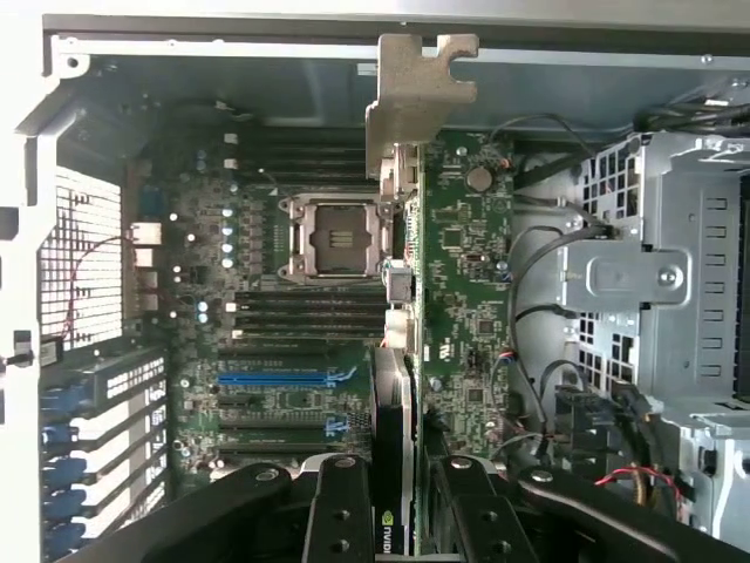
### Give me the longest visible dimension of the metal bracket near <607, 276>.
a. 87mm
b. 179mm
a

